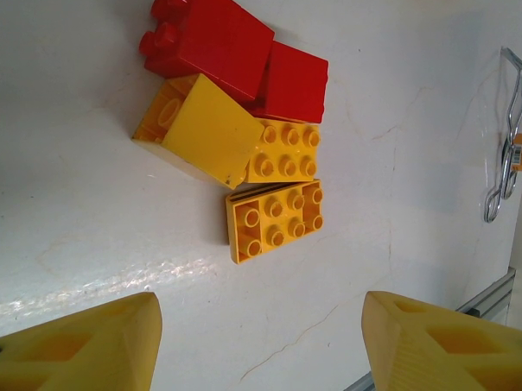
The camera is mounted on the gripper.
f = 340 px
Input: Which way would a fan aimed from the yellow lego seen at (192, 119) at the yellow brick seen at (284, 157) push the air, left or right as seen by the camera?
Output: Right
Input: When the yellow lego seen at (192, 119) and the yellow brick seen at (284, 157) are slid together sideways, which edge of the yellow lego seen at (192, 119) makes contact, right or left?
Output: Right
